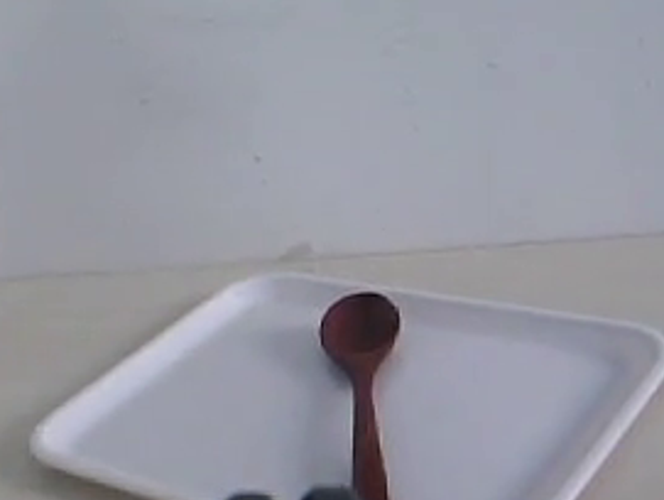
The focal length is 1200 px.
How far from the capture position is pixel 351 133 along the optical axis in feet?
2.232

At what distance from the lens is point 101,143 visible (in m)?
0.713

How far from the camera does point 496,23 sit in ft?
2.081

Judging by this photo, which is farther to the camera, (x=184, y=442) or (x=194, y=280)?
(x=194, y=280)

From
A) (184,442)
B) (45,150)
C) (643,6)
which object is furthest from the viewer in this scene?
(45,150)

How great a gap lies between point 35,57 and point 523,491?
38.5 centimetres

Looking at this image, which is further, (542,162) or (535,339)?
(542,162)

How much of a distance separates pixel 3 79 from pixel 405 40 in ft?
0.783

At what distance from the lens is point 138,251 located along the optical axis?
746 mm

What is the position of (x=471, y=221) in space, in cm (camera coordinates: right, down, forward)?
(8.0, -1.6, 69.4)

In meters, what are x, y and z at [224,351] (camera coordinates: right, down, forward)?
(-0.057, 0.053, 0.630)

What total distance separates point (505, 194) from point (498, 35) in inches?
3.67

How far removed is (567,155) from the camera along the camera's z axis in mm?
663

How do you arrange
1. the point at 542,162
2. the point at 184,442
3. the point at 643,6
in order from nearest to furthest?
the point at 184,442 → the point at 643,6 → the point at 542,162

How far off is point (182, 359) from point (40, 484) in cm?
10.8

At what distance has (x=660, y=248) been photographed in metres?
0.657

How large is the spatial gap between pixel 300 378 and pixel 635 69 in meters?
0.237

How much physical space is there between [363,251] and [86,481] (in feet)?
0.781

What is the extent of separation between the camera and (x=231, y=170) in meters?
0.707

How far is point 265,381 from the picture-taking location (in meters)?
0.594

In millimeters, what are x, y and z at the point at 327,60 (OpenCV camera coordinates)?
(-3, -104, 662)

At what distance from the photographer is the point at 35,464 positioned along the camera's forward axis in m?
0.569
